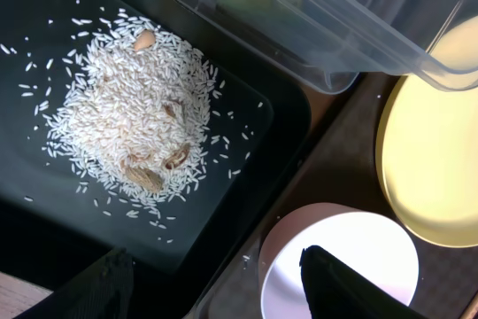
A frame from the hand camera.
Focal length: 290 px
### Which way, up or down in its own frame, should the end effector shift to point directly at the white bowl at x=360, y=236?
down

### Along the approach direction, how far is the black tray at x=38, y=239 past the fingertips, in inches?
3.4 inches

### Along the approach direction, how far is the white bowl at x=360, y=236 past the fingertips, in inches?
4.2 inches

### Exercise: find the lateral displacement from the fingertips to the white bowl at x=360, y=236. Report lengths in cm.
11.6 centimeters right

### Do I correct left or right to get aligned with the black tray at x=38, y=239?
left

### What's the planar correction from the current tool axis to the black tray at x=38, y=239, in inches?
4.9 inches left, 2.7 inches down

